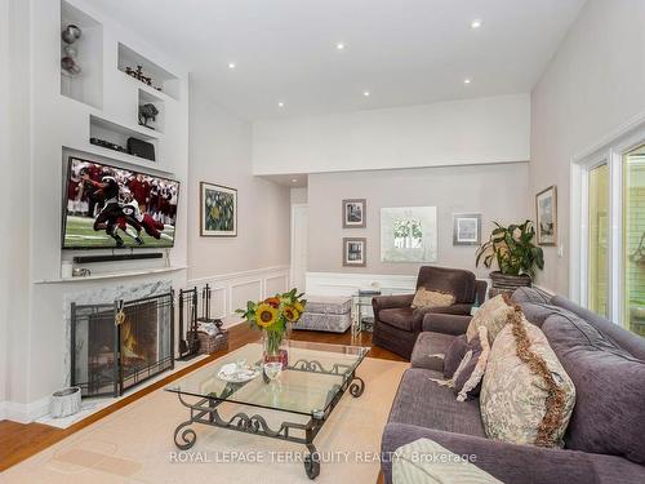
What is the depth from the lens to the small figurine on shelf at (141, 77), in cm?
356.5
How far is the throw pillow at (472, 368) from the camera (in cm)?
190.8
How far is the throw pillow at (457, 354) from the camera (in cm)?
223.0
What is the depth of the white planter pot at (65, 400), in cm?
260.7
